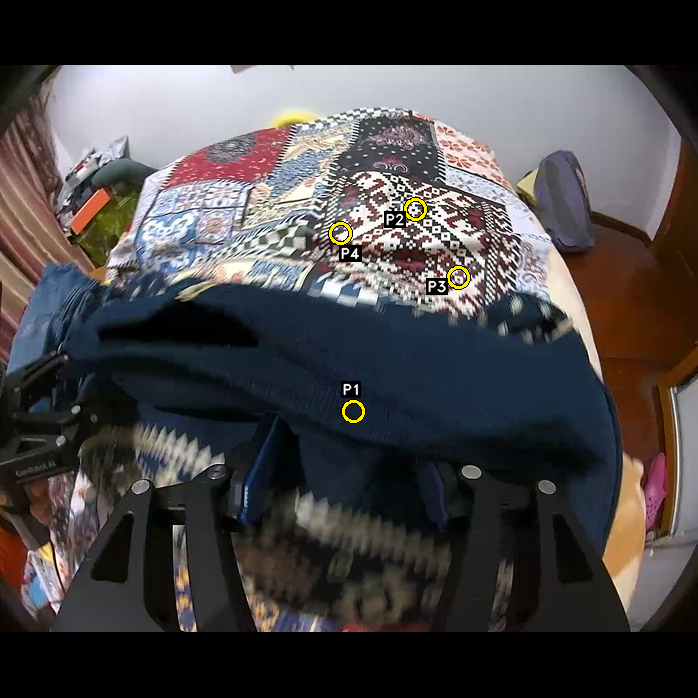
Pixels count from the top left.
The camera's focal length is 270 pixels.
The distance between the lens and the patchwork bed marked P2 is two hundred fifty-eight millimetres.
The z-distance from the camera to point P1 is ninety-four millimetres.
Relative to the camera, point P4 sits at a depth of two hundred sixty-nine millimetres.
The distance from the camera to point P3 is two hundred fifty millimetres.
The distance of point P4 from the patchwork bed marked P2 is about eighty-seven millimetres.
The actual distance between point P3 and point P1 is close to two hundred eighteen millimetres.
